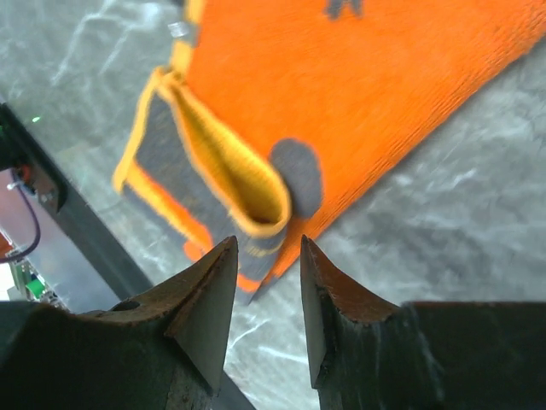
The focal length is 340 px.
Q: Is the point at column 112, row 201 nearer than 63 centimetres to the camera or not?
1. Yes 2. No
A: 1
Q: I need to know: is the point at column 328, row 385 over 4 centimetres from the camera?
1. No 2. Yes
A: 2
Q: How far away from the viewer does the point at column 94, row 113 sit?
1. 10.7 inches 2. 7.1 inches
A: 1
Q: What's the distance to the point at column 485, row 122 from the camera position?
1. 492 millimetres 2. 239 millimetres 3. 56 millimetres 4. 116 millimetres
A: 4
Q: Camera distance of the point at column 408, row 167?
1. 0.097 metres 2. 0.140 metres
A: 2
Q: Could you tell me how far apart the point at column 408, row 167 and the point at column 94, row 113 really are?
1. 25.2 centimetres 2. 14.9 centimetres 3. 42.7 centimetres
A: 1
